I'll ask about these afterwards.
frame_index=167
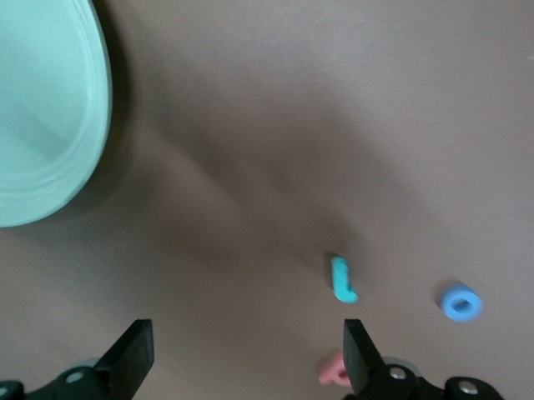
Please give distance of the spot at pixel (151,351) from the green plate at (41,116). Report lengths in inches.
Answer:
6.3 inches.
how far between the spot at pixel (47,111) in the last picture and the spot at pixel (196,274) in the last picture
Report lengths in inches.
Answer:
5.7 inches.
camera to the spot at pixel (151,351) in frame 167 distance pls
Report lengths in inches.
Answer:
5.9 inches.
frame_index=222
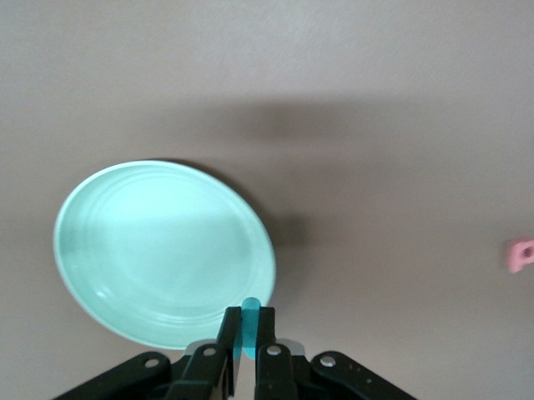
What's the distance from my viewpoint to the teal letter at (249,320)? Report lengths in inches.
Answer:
6.3 inches.
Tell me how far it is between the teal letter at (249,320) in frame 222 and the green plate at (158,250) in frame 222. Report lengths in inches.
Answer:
7.1 inches.
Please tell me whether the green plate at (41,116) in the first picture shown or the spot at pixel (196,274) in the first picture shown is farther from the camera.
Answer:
The spot at pixel (196,274) in the first picture shown.
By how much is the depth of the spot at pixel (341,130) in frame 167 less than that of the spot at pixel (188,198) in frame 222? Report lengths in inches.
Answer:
3.7 inches.
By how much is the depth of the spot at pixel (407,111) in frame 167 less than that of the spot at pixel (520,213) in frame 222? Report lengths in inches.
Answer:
3.9 inches.
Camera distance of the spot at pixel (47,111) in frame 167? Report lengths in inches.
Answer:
7.8 inches.
